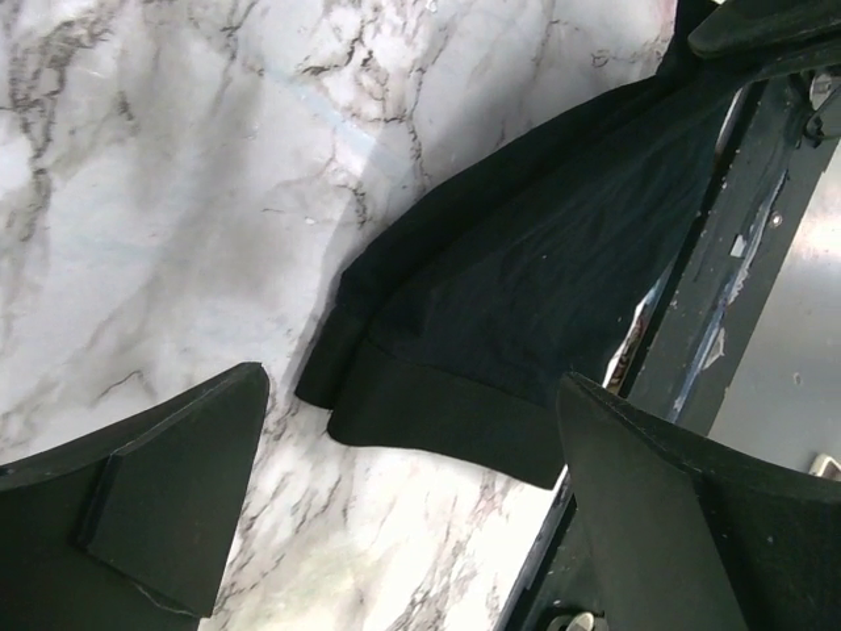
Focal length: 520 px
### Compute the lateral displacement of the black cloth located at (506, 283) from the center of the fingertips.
Right: 4.5 cm

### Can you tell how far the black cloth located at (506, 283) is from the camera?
Around 23.9 cm

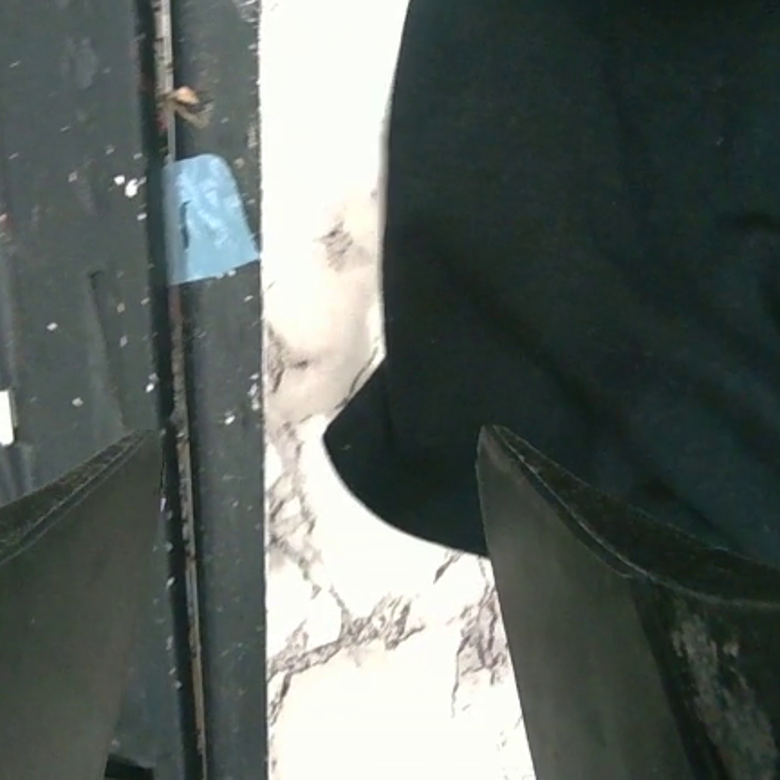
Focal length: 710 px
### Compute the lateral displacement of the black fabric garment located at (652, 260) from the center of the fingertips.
Right: 7.3 cm

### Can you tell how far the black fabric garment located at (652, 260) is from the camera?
Around 15.3 cm

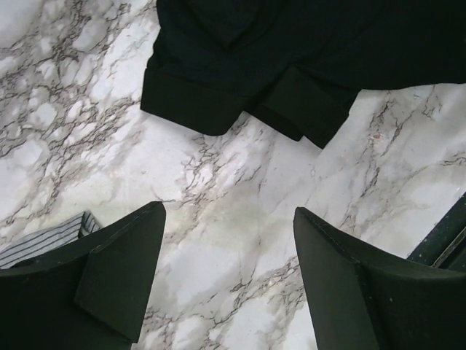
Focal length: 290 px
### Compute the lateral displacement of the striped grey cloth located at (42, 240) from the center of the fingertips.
Left: 18.2 cm

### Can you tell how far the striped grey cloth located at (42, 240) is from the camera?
Around 27.7 cm

